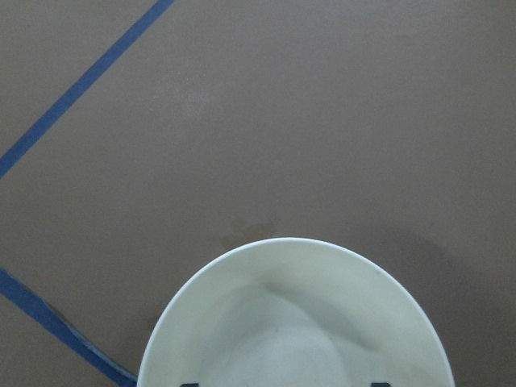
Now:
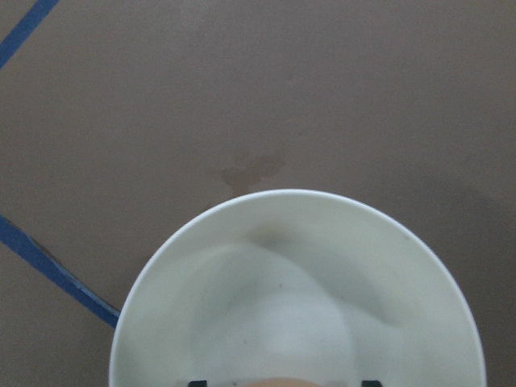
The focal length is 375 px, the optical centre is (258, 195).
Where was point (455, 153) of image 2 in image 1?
[420, 219]
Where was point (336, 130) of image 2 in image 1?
[319, 201]
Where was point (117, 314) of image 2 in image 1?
[124, 373]
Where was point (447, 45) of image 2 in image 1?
[407, 131]
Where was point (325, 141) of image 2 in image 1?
[310, 210]
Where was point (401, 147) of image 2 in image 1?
[374, 214]
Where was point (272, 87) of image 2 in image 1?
[264, 165]
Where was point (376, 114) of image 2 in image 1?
[352, 187]
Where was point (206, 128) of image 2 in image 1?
[208, 200]
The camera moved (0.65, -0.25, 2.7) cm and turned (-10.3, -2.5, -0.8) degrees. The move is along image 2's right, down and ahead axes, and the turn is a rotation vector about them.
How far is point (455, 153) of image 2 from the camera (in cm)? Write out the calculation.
Match in image 1: (420, 219)
Lens distortion: small
With the camera's turn undone = (420, 219) rotated by (10.3, 2.5, 0.8) degrees = (441, 154)
Disparity in x = 441 − 455 = -14 px
Pixels from centre = 441 − 258 = 183 px
Depth = (focal length × move right − pixels from centre × move ahead) / disparity = (375 × 0.65 − 183 × 2.7) / (-14) = (243.75 − 494.1) / (-14) = -250.35 / (-14) = 17.9 cm
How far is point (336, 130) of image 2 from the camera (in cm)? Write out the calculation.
Match in image 1: (319, 201)
Lens distortion: small
With the camera's turn undone = (319, 201) rotated by (10.3, 2.5, 0.8) degrees = (337, 134)
Disparity in y = 134 − 130 = 4 px, too small to triangulate
Depth by eye ≈ 18.6 cm
